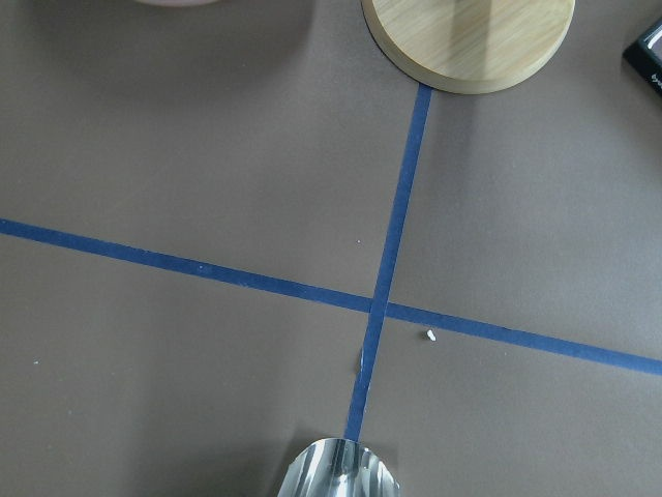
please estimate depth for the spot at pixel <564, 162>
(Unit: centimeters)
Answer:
33.2 centimeters.
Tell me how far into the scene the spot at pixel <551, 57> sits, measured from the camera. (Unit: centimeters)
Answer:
33.7 centimeters.
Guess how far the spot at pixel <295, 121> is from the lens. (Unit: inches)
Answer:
13.0 inches.
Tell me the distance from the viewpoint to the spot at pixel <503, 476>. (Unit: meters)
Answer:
0.316 meters.
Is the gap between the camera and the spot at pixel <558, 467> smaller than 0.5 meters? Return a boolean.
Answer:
True
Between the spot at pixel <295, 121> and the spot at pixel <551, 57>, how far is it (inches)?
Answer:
7.4 inches.
